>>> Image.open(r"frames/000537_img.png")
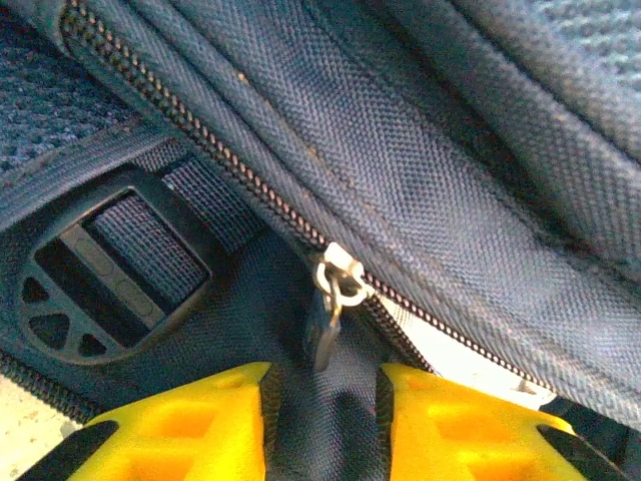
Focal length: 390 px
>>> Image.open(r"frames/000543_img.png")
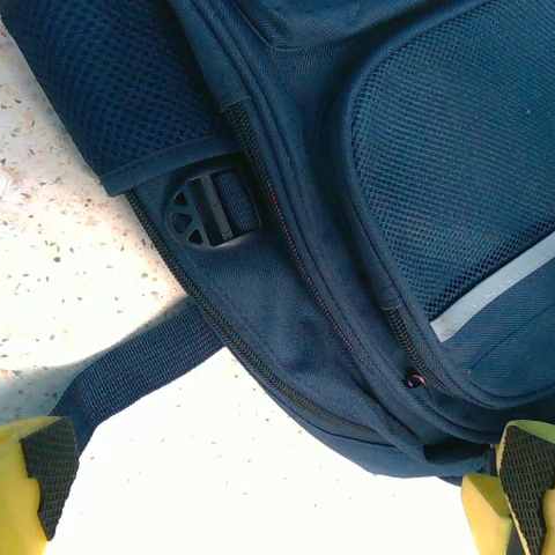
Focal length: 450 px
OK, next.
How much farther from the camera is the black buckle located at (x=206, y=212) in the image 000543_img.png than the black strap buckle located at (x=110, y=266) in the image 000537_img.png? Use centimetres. 7.7 cm.
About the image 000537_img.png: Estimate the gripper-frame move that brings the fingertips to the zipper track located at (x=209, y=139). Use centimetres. Left by 2.1 cm, up by 5.8 cm, forward by 0.0 cm.
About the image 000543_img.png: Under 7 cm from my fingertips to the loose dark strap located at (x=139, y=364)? No.
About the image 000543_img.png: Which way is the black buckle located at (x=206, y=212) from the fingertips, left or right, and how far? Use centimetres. Left by 2.7 cm.
